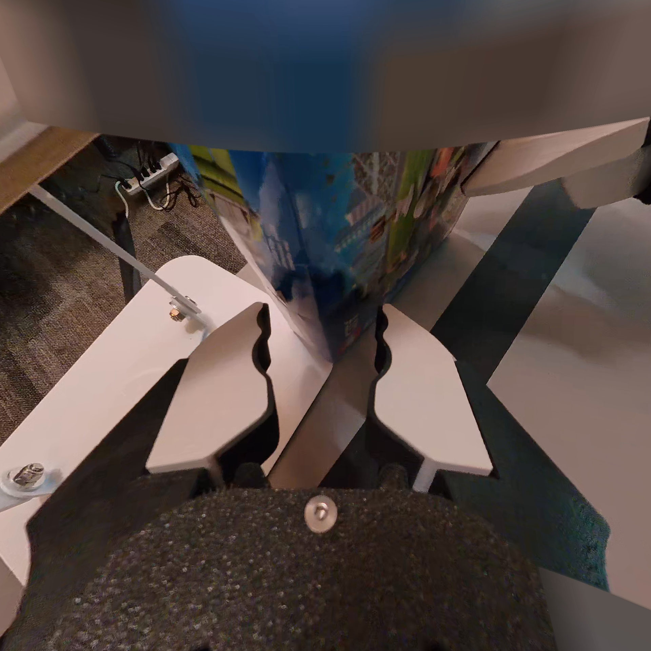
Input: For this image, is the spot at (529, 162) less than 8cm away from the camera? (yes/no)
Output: no
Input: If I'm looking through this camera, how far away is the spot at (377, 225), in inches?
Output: I'd estimate 3.6in.
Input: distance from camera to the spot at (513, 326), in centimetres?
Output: Roughly 19.1cm.
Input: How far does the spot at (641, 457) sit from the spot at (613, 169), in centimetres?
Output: Looks like 16.4cm.
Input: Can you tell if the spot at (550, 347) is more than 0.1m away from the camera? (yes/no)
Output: yes
